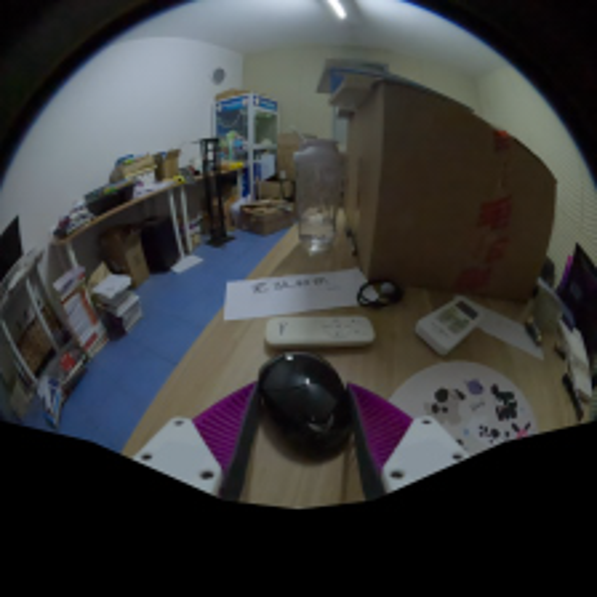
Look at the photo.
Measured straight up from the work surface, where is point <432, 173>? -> 187 mm
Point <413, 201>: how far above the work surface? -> 140 mm
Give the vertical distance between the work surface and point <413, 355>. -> 0 mm
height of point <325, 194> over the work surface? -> 115 mm
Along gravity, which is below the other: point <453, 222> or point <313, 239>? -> point <313, 239>
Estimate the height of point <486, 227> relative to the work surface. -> 131 mm
